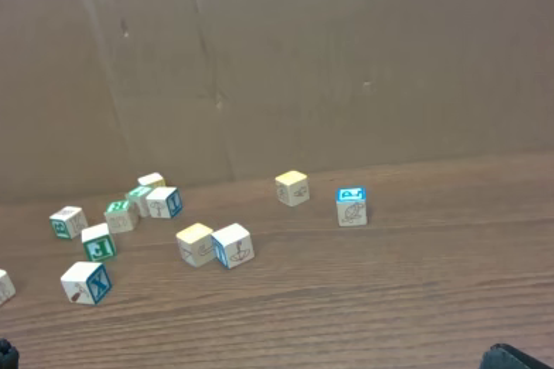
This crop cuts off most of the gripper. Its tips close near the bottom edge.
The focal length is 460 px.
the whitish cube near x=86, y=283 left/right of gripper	left
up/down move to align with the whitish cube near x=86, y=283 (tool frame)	183 mm down
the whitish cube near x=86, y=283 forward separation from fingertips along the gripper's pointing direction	287 mm
